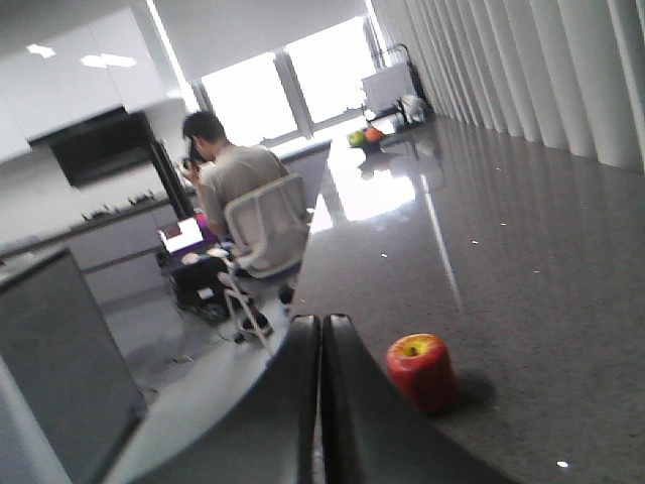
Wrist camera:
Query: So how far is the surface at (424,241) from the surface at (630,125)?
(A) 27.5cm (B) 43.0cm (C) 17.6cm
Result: B
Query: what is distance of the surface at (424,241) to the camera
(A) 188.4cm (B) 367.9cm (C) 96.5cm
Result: C
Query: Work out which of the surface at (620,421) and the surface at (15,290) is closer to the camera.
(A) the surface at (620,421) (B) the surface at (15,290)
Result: A
